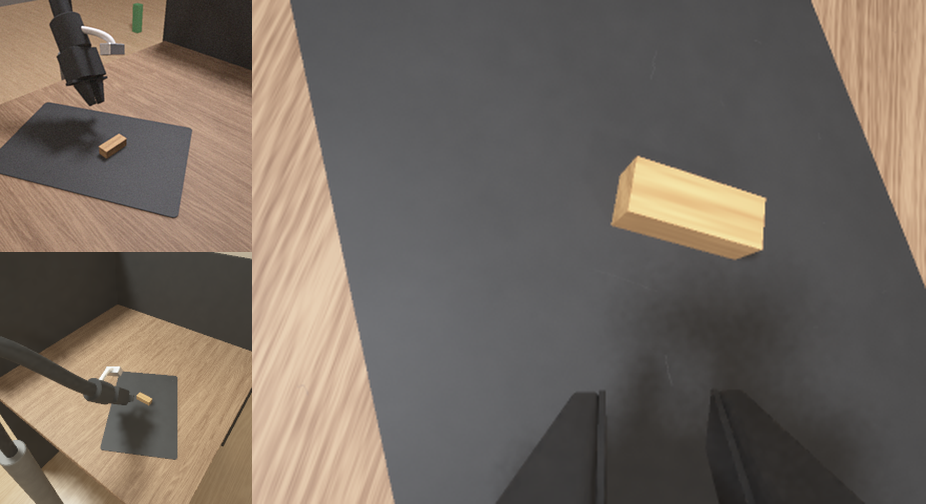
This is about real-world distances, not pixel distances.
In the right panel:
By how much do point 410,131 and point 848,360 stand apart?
20.8cm

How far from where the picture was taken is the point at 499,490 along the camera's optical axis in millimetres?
146

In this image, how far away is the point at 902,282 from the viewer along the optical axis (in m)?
0.21

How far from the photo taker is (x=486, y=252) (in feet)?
0.53

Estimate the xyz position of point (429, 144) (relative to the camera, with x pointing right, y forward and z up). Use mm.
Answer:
(-58, 165, 39)

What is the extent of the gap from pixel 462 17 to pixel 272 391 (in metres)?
0.15

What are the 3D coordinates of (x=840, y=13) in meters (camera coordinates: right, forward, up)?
(0.150, 0.253, 0.142)

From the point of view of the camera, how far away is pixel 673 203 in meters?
0.17

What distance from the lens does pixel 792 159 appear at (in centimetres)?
21.3

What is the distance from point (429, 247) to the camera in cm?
15.7

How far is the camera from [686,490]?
16.2 cm

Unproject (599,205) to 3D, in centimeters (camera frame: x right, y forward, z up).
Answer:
(0.5, 17.9, 1.9)

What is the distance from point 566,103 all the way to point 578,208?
46mm

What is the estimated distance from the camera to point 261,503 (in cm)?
13.2

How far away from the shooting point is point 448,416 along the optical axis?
5.77 inches
